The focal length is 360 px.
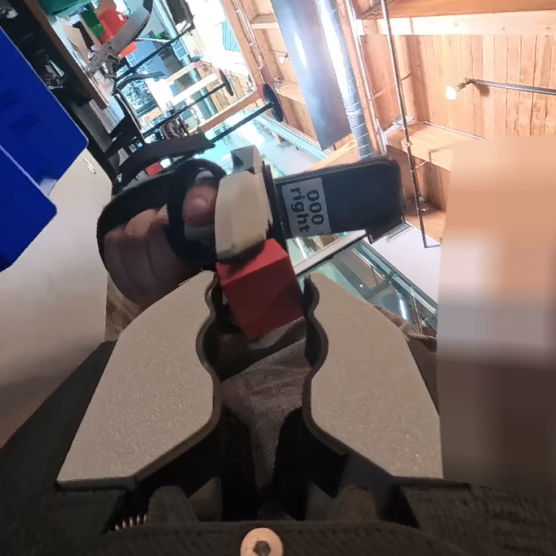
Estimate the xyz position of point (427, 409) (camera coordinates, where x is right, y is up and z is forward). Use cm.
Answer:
(3.1, -2.8, 7.4)

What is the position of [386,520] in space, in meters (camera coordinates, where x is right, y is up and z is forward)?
(0.020, -0.045, 0.064)

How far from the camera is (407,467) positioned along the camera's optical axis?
0.06 m

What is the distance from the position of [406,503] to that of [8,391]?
275 millimetres

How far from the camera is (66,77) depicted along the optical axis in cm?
178.6

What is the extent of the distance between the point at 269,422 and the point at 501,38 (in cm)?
380.3

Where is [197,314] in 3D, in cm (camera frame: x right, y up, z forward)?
(-2.3, -1.1, 10.1)

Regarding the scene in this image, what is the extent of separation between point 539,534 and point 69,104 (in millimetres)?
2175

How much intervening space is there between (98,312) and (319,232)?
0.29 meters

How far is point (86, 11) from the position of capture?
10.063 feet

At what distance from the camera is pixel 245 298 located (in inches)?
4.92

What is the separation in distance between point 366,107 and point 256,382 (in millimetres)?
4474

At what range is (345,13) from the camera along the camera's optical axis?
3777 millimetres

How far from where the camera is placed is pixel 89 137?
1.82 metres

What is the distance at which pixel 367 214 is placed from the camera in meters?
0.25

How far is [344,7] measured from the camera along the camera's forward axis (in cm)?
371.6

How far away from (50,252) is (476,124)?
4276 millimetres

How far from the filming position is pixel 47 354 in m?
0.29
